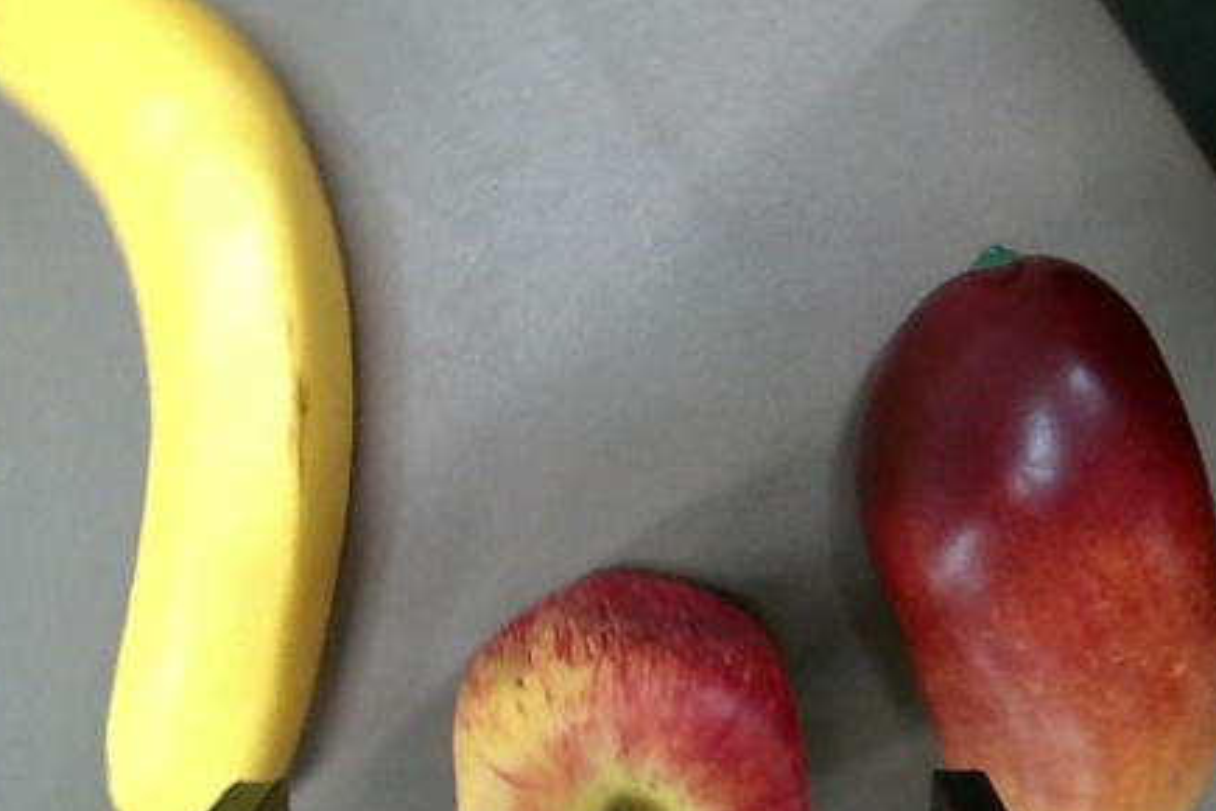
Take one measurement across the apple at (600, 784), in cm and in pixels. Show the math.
Physical span ~ 5.8 cm
Edge pixels: (457, 796), (803, 769)
Apparent span = sqrt((803 - 457)**2 + (796 - 769)**2) = 347 px
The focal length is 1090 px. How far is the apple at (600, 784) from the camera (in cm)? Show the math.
Distance = focal length * physical span / apparent span = 1090 * 5.8 / 347 = 18.2 cm
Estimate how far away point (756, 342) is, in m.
0.234
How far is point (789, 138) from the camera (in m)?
0.231
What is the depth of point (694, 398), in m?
0.235
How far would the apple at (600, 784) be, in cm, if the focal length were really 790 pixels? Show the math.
Distance = focal length * physical span / apparent span = 790 * 5.8 / 347 = 13.2 cm
